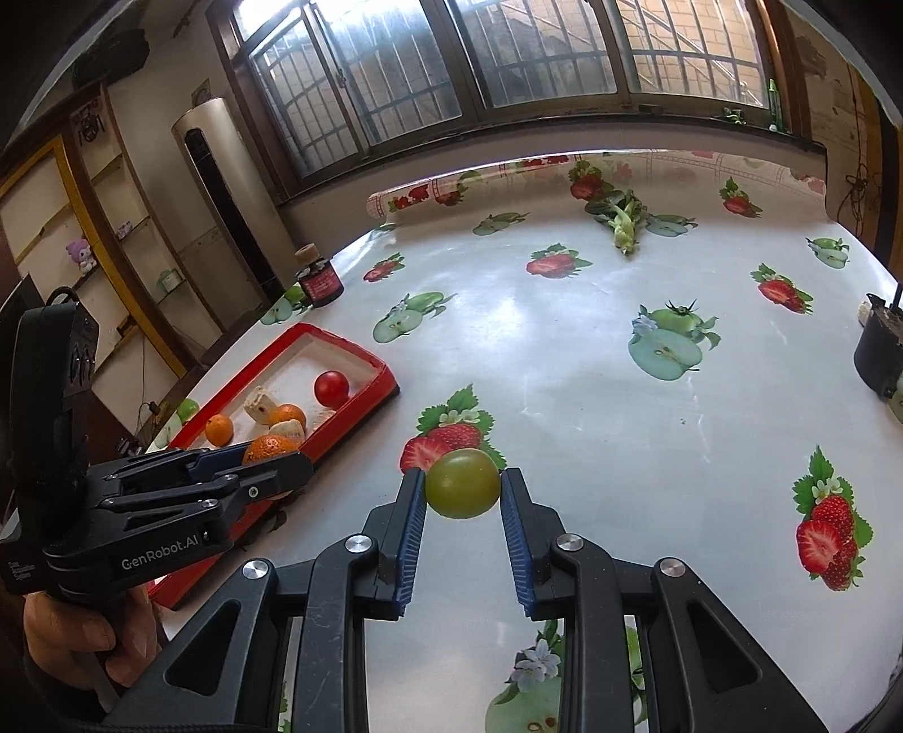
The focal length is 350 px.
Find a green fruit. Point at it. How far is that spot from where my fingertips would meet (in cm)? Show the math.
Where the fingertips would meet: at (463, 484), depth ≈ 12.9 cm
Green fruit: at (462, 482), depth ≈ 11.3 cm
Forward = object depth - fingertip depth = 11.3 - 12.9 = -1.6 cm
Right of the fingertips ≈ -0.1 cm
Down from the fingertips ≈ -0.5 cm
Straight-line distance = sqrt(forward^2 + right^2 + down^2) = sqrt((-1.6)^2 + (-0.1)^2 + (-0.5)^2) = 1.7 cm
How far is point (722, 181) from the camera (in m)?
0.369
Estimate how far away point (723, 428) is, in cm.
17.5
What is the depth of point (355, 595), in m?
0.065
